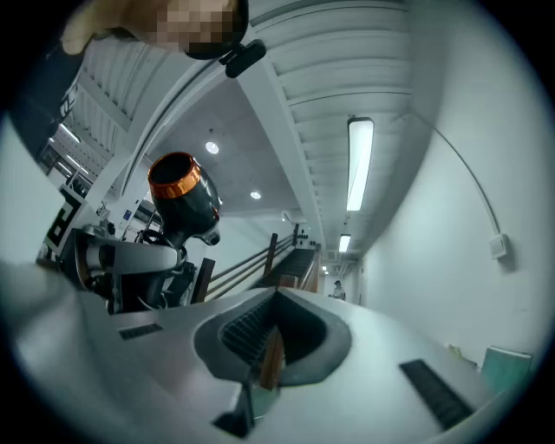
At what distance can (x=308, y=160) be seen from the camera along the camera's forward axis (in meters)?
1.54

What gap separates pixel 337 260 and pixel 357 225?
2493 mm

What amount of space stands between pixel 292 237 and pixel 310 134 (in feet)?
14.98

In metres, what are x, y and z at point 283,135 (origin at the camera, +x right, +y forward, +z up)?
(0.032, 1.087, 0.799)

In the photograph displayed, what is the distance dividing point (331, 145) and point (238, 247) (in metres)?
2.60

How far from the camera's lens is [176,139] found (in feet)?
11.24

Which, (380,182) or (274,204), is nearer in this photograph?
(380,182)

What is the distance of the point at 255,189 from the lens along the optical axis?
17.202ft

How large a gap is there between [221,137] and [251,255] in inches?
140.61

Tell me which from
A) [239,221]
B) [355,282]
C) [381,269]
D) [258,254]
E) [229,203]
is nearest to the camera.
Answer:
[381,269]

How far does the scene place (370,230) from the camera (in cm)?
270.6

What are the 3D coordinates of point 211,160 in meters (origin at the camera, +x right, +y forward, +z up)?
(-2.478, 4.188, 2.214)

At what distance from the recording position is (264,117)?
94.3 centimetres

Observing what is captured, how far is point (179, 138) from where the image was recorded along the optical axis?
11.125ft

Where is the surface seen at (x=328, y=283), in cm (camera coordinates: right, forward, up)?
(190.7, 471.9, -240.6)

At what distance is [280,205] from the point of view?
5863mm

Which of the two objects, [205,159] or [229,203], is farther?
[229,203]

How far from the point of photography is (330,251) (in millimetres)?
3978

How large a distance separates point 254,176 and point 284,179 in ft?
3.61

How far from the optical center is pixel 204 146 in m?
3.71

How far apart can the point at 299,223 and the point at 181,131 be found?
598.3cm

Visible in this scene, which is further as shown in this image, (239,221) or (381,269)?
(239,221)

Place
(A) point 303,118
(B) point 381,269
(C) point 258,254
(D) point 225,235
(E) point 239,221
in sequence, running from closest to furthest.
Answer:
(A) point 303,118
(B) point 381,269
(D) point 225,235
(E) point 239,221
(C) point 258,254
